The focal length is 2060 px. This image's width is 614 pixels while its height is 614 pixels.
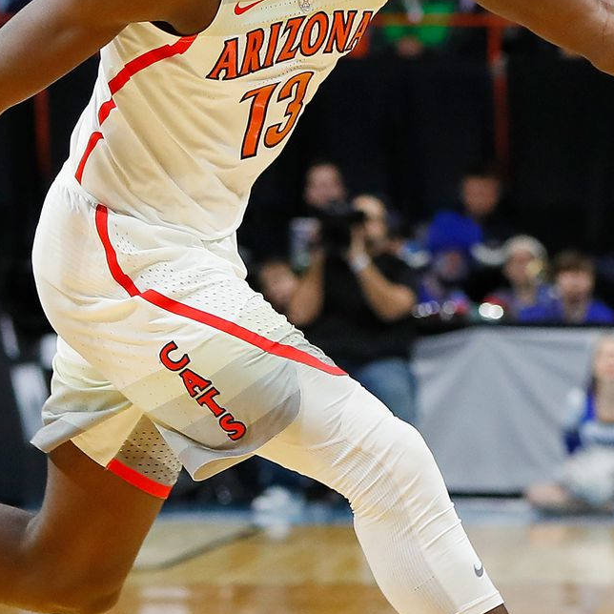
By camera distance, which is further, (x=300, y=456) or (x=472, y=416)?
(x=472, y=416)

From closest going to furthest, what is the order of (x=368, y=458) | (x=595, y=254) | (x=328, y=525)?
(x=368, y=458), (x=328, y=525), (x=595, y=254)

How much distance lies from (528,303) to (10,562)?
8312 millimetres

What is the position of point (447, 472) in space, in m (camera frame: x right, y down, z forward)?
(0.81, 0.95, 11.95)

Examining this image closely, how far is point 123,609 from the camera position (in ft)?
25.4

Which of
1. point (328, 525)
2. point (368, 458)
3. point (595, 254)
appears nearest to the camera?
point (368, 458)

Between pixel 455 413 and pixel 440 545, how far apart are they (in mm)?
7976

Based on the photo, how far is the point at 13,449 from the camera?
36.0ft

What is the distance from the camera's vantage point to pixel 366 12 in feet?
13.8

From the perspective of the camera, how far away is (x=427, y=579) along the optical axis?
402 centimetres

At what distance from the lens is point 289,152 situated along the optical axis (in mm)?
13507

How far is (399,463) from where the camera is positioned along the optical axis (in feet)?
13.2

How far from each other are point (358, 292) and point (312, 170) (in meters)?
1.68

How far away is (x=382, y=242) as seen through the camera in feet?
39.4

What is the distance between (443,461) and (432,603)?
796 centimetres

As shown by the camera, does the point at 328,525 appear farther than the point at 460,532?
Yes

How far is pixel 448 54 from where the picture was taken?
13.5 metres

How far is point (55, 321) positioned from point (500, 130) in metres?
9.52

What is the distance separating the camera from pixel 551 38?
4.36 meters

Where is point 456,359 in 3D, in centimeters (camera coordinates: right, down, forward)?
(86, 31, 1195)

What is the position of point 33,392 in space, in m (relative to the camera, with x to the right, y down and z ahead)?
(-1.53, 0.48, 11.54)

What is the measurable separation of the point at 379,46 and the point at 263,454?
9.76 m
